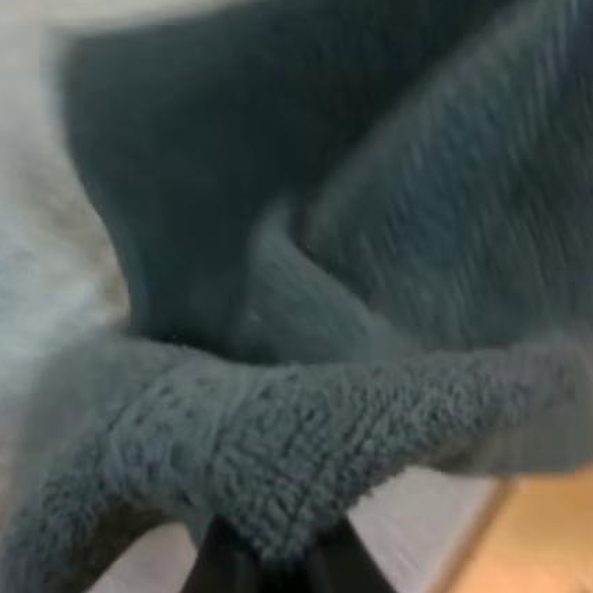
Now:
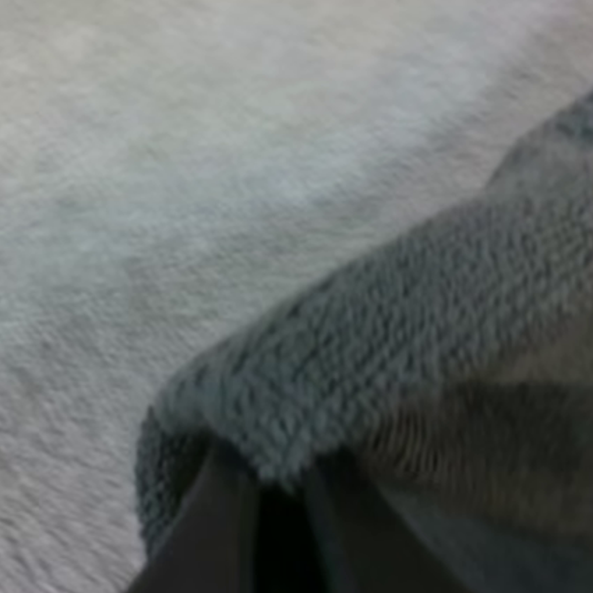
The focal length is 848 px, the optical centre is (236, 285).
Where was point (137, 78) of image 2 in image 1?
out of view
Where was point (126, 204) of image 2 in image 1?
out of view
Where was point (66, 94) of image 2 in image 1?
out of view
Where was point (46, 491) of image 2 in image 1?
out of view
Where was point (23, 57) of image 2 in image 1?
out of view
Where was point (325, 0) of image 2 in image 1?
out of view
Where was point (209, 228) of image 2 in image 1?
out of view
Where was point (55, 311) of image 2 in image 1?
out of view
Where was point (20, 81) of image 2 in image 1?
out of view
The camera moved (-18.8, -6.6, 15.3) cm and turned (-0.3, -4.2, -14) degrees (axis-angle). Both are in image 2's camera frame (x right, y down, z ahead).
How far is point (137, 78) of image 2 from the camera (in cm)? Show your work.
Match in image 1: out of view, so can't triangulate
Depth by eye ≈ 21.1 cm
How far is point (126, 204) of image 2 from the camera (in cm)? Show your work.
Match in image 1: out of view, so can't triangulate
Depth by eye ≈ 20.1 cm
